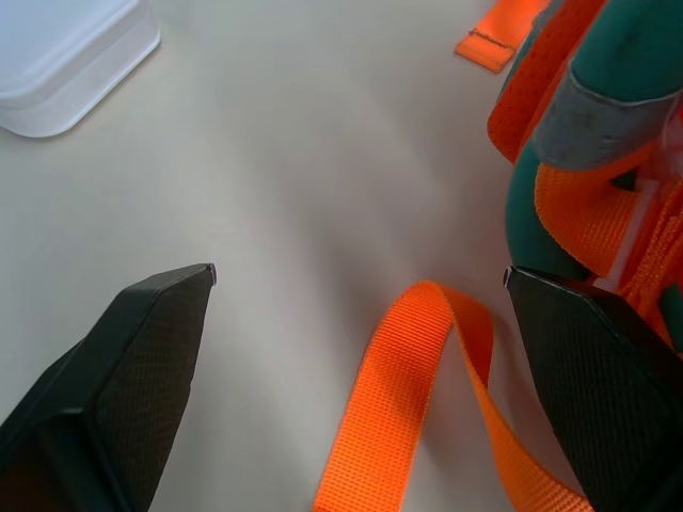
The spot at pixel 349,334 is how far from the spot at pixel 392,317, in centimeters?
Answer:
1.5 cm.
The spot at pixel 597,195 is how far from the spot at pixel 351,319, in centimeters?
Answer:
7.8 cm.
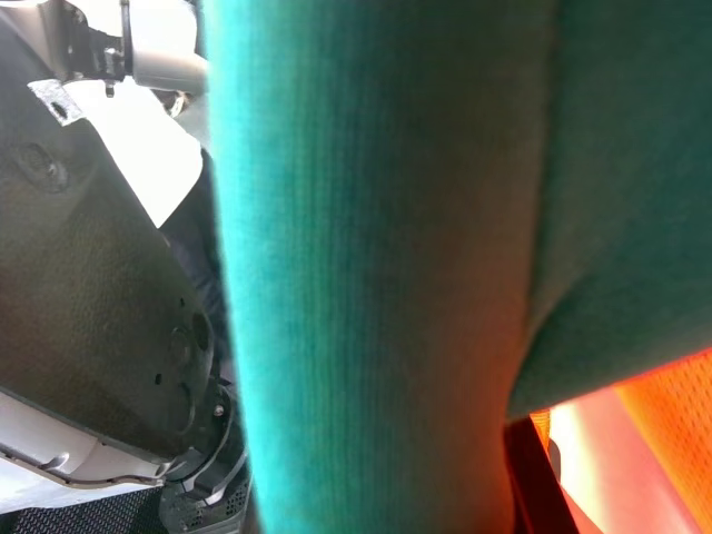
The spot at pixel 392,105 is how far from the spot at pixel 500,188, in centimeters?
Answer:
2.1 cm.
The spot at pixel 382,111 is how far from the spot at pixel 626,198, in centimeters?
Answer:
4.5 cm.
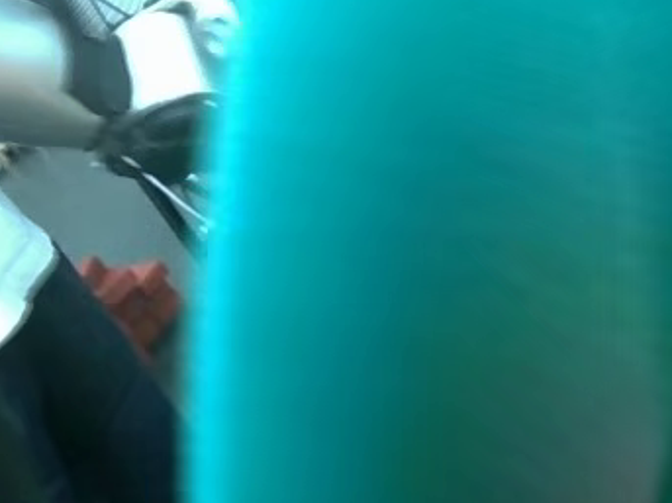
The spot at pixel 153,120 is how far from the spot at pixel 157,122, in centimeters?
Answer:
0.2 cm.
The spot at pixel 261,112 is how far from the spot at pixel 629,339, in centimeters?
Answer:
2.9 cm.
